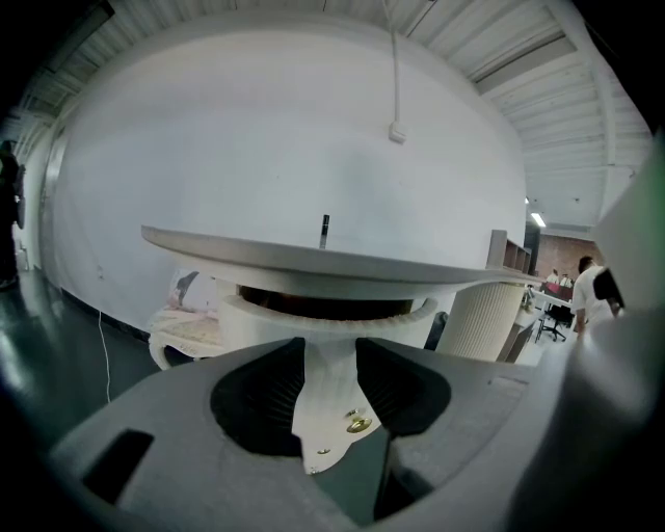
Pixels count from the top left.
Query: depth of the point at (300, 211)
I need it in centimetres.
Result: 61.9 centimetres
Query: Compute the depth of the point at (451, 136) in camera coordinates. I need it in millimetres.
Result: 695 millimetres
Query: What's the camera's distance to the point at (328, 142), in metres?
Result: 0.584 metres
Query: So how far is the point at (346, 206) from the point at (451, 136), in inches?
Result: 35.9 inches
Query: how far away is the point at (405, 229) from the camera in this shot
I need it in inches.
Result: 28.8 inches
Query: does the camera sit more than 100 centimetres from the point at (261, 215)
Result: no
